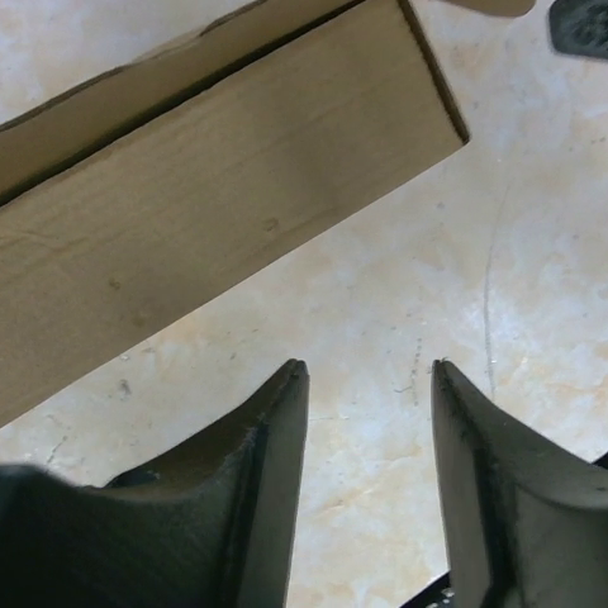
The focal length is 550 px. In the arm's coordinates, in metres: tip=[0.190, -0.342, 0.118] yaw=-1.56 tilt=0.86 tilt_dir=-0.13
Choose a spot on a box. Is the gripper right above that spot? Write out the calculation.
Box: at (44, 246)
Where the gripper would land: (331, 341)
Gap right in the picture ≈ -0.084 m
Gap up in the picture ≈ 0.035 m
Picture right, in the arm's axes = (cos(yaw), sin(yaw)) = (cos(-1.56), sin(-1.56)) = (0.011, -1.000)
Picture up, in the arm's axes = (-sin(yaw), cos(yaw)) = (1.000, 0.011)
Move = gap right × picture right + gap up × picture up = -0.084 × (0.011, -1.000) + 0.035 × (1.000, 0.011) = (0.034, 0.084) m
New position = tip + move = (0.190, -0.342) + (0.034, 0.084) = (0.224, -0.258) m
Length of the move = √(0.034² + 0.084²) = 0.091 m
Lined up (within 0.02 m)? 0.091 ≥ 0.02, so no
